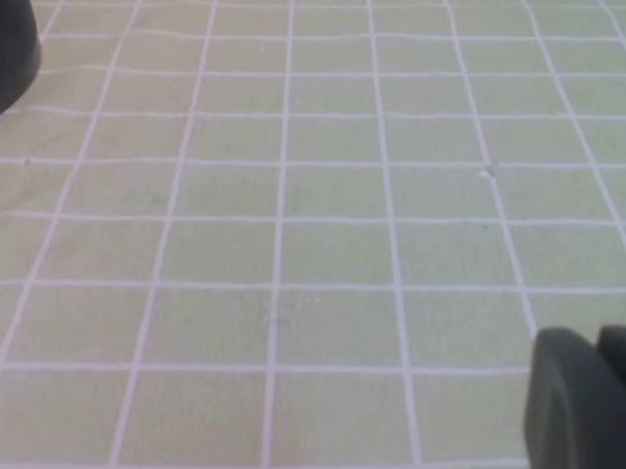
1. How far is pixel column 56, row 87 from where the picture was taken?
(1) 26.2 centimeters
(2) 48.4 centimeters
2
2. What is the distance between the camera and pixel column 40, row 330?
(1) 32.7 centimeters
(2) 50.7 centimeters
1
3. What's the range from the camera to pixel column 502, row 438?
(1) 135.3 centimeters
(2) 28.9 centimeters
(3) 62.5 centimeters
2
